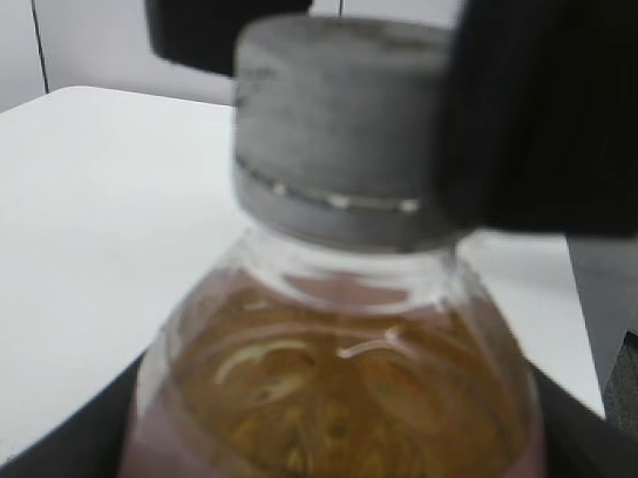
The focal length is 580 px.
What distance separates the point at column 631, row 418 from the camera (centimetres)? 109.4 cm
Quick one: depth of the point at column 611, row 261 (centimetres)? 65.4 cm
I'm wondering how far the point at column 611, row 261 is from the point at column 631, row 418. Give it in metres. 0.592 m
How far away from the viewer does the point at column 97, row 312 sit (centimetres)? 35.2 cm
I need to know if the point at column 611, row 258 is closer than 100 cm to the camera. yes
